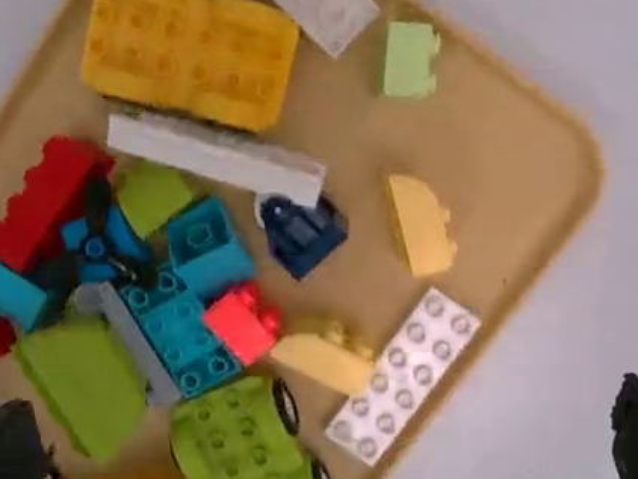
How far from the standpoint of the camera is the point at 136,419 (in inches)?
10.81

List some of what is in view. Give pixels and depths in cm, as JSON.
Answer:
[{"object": "white studded plate", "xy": [404, 373], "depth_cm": 30.8}, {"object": "yellow double block", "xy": [192, 49], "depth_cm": 27.2}, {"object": "dark blue block", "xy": [301, 233], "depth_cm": 27.2}, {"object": "small red block", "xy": [242, 321], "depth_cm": 28.2}, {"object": "light green block", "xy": [410, 59], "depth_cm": 26.4}]

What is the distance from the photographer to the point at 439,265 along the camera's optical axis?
0.277m

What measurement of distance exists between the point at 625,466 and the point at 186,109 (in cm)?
23.2

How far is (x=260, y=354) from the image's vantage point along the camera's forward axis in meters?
0.314

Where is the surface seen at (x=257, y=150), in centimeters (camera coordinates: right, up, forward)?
(-2.8, 4.2, 27.4)

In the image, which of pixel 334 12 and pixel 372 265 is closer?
pixel 334 12

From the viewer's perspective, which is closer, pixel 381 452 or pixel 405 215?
pixel 405 215

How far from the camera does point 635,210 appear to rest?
0.301 m

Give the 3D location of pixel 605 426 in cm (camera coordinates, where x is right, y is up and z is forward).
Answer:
(15.5, -10.2, 32.1)

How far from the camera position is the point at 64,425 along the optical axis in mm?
268

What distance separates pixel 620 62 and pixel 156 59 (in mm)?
228

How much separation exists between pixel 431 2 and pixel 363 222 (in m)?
0.115

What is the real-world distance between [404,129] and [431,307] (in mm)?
92

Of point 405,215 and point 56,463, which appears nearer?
point 405,215

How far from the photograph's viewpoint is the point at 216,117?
271mm

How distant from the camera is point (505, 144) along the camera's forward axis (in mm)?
295

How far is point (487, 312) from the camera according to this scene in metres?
0.309
